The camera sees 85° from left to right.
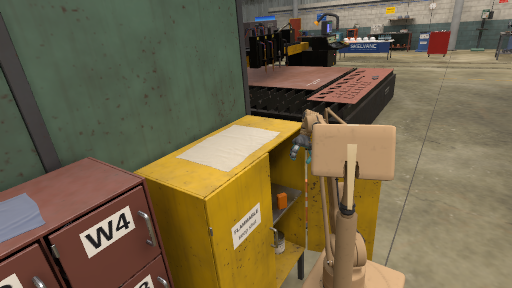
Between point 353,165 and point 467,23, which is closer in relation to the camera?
point 353,165

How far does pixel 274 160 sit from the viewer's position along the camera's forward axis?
76.68 inches

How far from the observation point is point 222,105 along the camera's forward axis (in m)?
1.762

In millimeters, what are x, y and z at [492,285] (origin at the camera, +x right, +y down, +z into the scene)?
(1727, 1033, 2044)

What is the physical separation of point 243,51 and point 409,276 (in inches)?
82.34

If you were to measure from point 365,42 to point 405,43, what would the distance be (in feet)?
11.874

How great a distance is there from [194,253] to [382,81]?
551.7 cm

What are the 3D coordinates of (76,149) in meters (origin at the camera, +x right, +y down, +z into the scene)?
(-0.701, 0.021, 1.093)

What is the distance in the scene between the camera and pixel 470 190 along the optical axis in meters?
3.106

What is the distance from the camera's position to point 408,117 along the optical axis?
534.5cm

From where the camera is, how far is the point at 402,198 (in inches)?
120.67

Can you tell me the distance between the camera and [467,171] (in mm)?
3464

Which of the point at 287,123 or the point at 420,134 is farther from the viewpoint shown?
the point at 420,134

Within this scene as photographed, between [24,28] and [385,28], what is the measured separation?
16.281 metres

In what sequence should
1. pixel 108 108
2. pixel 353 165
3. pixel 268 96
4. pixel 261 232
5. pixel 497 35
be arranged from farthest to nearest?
pixel 497 35 → pixel 268 96 → pixel 261 232 → pixel 108 108 → pixel 353 165

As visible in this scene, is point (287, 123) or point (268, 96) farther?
point (268, 96)

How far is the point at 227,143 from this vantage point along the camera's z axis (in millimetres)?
1506

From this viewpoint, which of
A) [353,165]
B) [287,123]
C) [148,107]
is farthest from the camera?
[287,123]

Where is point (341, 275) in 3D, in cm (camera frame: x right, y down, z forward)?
(23.6, 36.3, 77.3)

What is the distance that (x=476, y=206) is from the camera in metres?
2.853

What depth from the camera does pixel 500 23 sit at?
11886mm

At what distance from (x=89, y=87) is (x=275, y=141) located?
2.868 ft

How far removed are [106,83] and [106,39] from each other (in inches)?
6.79
